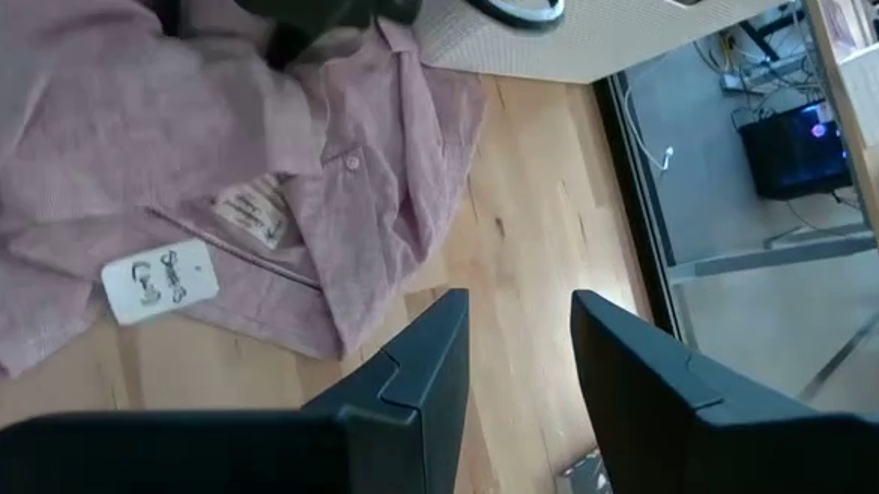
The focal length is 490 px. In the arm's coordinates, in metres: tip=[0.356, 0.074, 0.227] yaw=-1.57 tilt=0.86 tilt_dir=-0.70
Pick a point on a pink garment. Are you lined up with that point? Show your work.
Pink garment: pixel (143, 119)
Spot straight below the gripper: (254, 336)
Gap right in the image ≈ -0.076 m
Gap up in the image ≈ 0.105 m
Image right, in the arm's axes = (cos(yaw), sin(yaw)) = (cos(-1.57), sin(-1.57)) = (0.001, -1.000)
Image up, in the arm's axes = (-sin(yaw), cos(yaw)) = (1.000, 0.001)
Move = gap right × image right + gap up × image up = -0.076 × (0.001, -1.000) + 0.105 × (1.000, 0.001) = (0.105, 0.076) m
New position = tip + move = (0.356, 0.074) + (0.105, 0.076) = (0.461, 0.150) m
Distance to move = √(0.105² + 0.076²) = 0.130 m
Lined up (within 0.02 m)? 0.130 ≥ 0.02, so no
